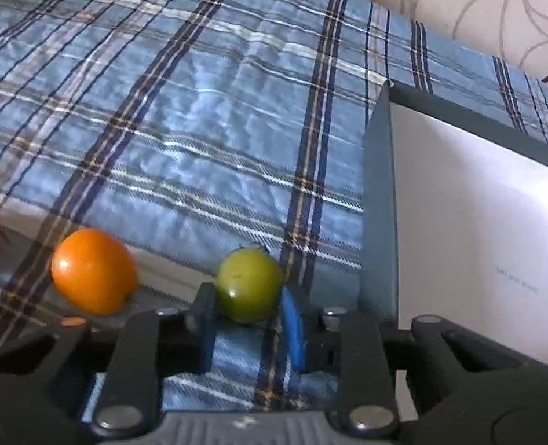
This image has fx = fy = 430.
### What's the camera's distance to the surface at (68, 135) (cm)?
Roughly 20.5 cm

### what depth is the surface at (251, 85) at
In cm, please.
Roughly 26.7 cm

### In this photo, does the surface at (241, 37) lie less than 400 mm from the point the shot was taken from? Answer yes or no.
Yes

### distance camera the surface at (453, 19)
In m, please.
Roughly 0.495 m

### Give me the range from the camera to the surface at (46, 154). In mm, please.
Roughly 195 mm

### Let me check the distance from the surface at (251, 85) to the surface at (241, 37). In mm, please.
Roughly 64 mm

